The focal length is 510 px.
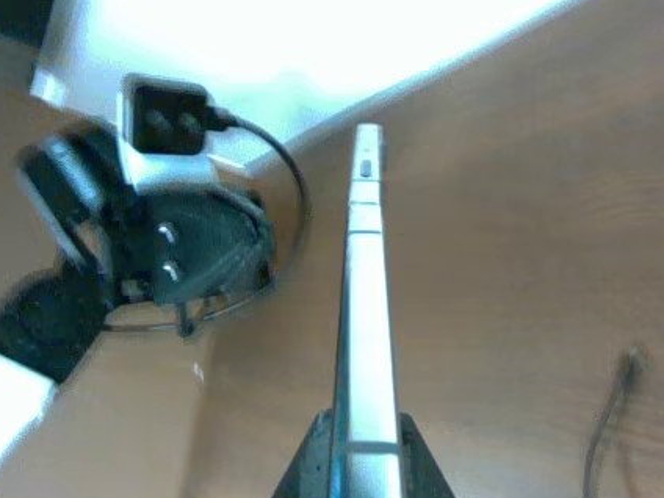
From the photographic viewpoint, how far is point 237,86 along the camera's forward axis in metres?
0.78

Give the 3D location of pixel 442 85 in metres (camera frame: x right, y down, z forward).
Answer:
(0.136, -0.201, 0.613)

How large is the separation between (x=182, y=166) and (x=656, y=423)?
13.97 inches

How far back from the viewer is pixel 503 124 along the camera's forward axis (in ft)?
1.69

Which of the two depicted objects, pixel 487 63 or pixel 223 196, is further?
pixel 487 63

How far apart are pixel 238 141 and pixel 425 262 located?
1.755 feet

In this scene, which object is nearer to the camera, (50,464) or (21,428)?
(21,428)

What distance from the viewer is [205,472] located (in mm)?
891

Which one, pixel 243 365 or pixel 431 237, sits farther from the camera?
pixel 243 365

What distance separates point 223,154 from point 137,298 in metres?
0.75

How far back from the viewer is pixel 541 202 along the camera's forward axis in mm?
451

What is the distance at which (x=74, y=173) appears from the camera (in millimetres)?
347

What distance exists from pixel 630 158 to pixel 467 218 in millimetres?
172

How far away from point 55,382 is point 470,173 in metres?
0.42

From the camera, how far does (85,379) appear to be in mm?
892

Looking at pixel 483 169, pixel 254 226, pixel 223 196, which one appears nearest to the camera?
pixel 254 226

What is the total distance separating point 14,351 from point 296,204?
0.57m

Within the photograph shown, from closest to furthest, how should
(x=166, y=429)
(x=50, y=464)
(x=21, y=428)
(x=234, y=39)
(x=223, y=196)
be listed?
1. (x=223, y=196)
2. (x=21, y=428)
3. (x=234, y=39)
4. (x=50, y=464)
5. (x=166, y=429)

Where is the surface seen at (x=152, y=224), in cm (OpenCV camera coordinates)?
(-10.0, -1.4, 29.6)

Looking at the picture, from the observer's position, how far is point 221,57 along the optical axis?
0.71 metres

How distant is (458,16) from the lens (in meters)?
0.55

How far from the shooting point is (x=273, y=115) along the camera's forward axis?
0.84 m

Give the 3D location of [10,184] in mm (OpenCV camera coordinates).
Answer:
(-533, -108, 889)
